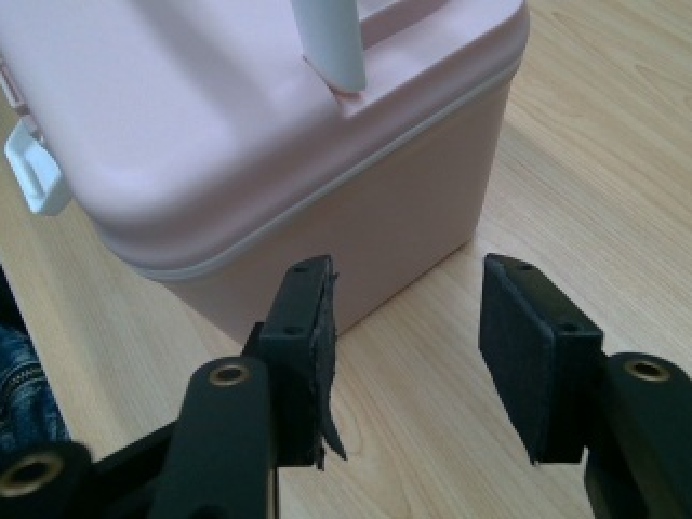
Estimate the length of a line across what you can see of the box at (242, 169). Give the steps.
True span ≈ 20.3 cm
Opposite edges: (14, 169), (489, 169)
Span in pixels = 489 - 14 = 475 px
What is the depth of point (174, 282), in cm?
13.8
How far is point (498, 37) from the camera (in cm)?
14.5
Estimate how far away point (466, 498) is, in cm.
21.5
